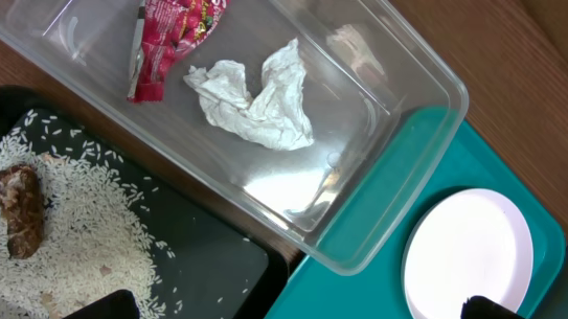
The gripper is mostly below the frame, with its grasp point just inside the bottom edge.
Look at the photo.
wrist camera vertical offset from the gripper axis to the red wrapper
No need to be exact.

Up: 73 millimeters.

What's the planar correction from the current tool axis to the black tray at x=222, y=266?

Left: 77 millimeters, down: 139 millimeters.

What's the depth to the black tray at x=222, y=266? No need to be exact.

328 millimeters.

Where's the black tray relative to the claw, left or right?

Left.

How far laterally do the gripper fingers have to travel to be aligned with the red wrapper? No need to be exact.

Left: 101 millimeters.

